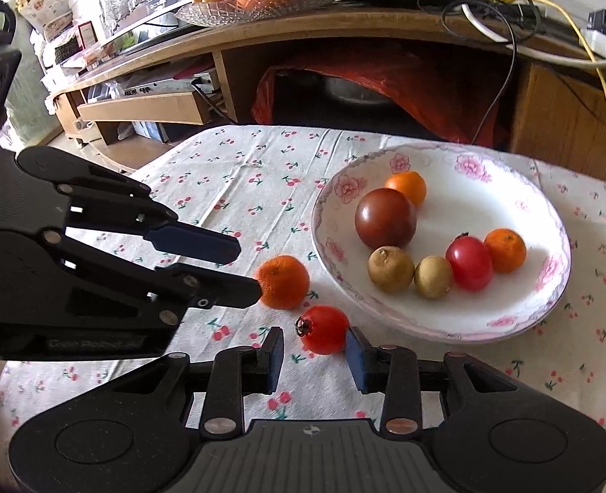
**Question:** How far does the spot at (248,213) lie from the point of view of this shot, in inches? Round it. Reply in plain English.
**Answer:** Somewhere near 11 inches.

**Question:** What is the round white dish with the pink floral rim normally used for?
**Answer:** It is normally used for holding or serving food.

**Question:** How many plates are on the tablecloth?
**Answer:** One plate

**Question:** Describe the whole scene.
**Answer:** Two black robot grippers reach over a table covered with a white cloth that has a small red cherry pattern. A white plate with pink flowers holds several small round fruits or vegetables in red, orange, brown and tan, and an orange one and a red one lie on the cloth beside it. Behind the table is a wooden desk or shelf with cables and a red plastic bag.

